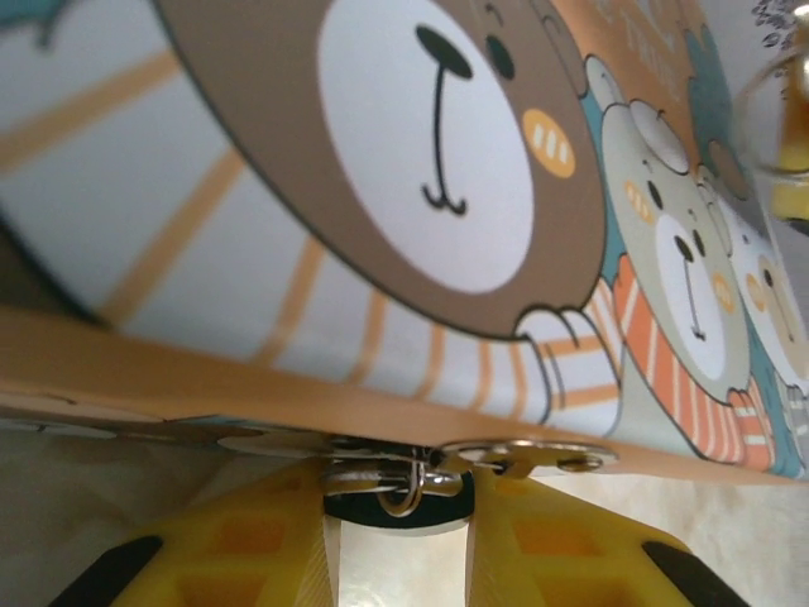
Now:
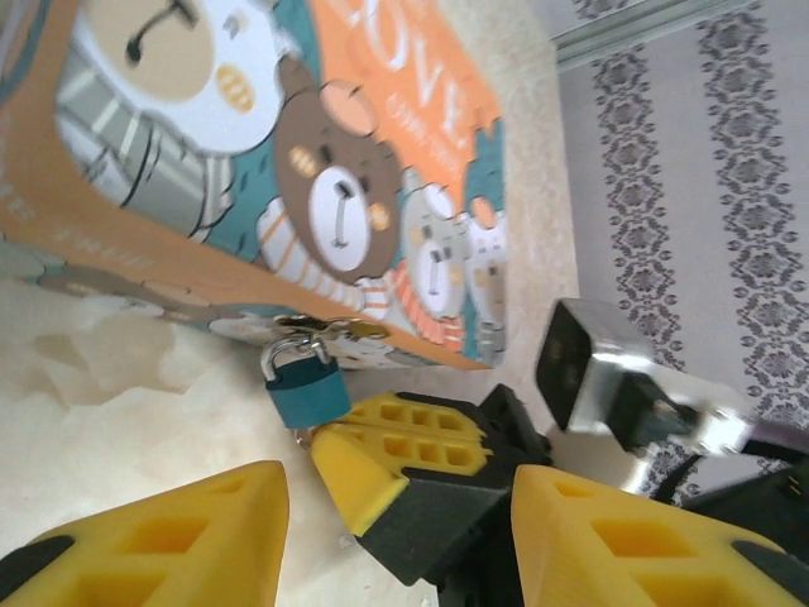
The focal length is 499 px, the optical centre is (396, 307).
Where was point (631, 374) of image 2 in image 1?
out of view
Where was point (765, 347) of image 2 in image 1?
out of view
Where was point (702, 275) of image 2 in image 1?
out of view
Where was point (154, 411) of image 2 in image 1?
hidden
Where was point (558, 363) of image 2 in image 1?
out of view
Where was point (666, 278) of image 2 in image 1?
out of view
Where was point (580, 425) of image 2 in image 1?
out of view
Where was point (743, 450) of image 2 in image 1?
out of view
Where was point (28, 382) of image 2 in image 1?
[67, 512]
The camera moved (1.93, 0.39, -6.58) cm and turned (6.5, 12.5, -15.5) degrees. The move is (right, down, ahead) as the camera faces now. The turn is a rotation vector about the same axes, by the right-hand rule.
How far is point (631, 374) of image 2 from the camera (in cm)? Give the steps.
In image 1: out of view, so can't triangulate
Depth by eye ≈ 16.7 cm
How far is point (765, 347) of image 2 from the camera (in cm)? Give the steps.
In image 1: out of view, so can't triangulate
Depth by eye ≈ 58.6 cm
